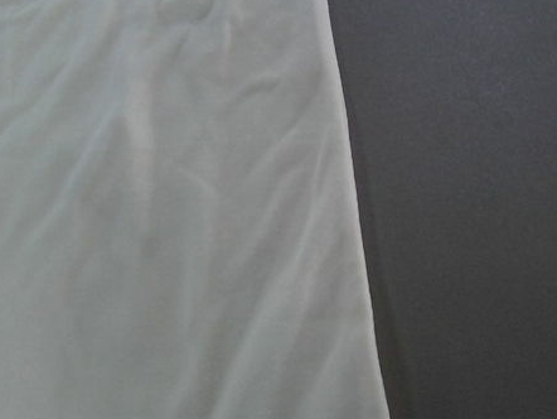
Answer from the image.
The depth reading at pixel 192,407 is 0.17 m.
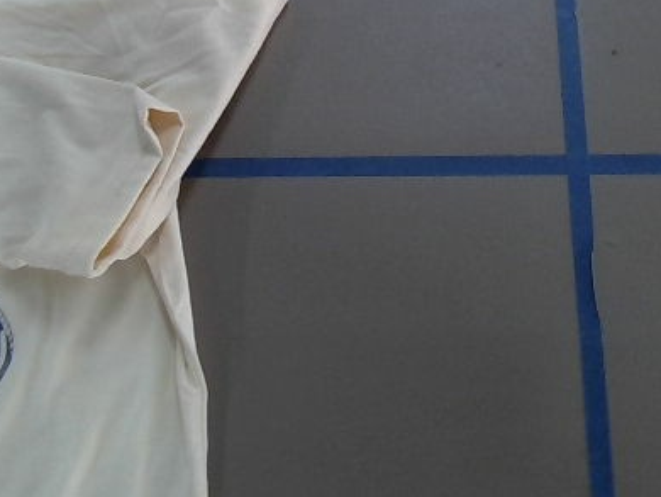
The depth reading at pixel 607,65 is 0.39 m.
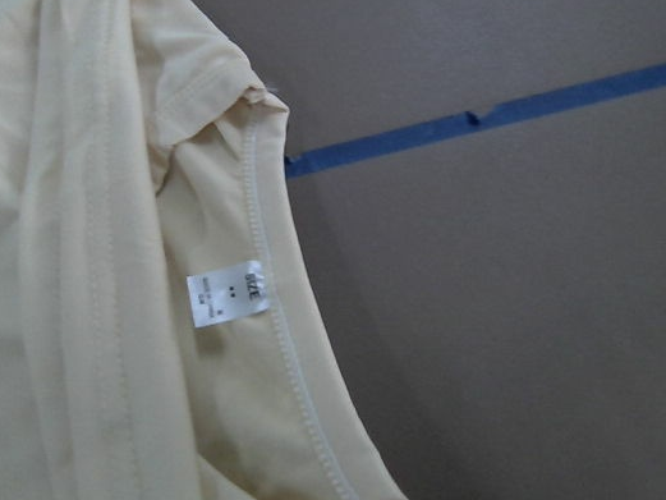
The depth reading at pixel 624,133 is 0.22 m.
